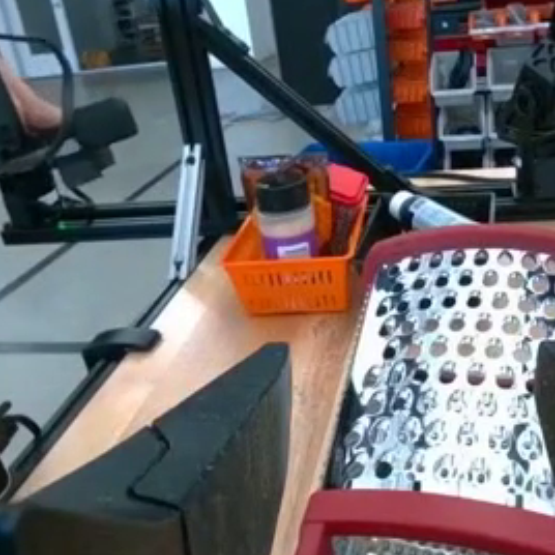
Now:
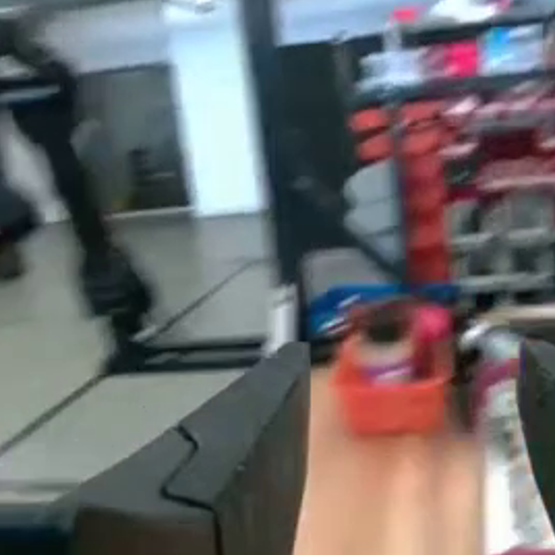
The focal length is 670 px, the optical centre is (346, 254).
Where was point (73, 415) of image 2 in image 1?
[50, 276]
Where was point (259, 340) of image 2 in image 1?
[171, 207]
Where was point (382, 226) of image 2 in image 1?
[361, 80]
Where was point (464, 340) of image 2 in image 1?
[393, 207]
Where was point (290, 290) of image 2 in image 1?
[194, 154]
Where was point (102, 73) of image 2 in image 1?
out of view
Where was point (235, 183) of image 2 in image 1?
hidden
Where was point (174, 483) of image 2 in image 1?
on the gripper
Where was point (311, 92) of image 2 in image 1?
out of view
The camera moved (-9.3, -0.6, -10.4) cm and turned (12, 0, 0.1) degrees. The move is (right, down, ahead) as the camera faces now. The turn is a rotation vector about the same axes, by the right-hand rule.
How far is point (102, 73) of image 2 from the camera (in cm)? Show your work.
Match in image 1: out of view, so can't triangulate
Depth ≈ 561.5 cm
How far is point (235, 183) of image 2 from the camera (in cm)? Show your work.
Match in image 1: hidden, so can't triangulate
Depth ≈ 572.8 cm
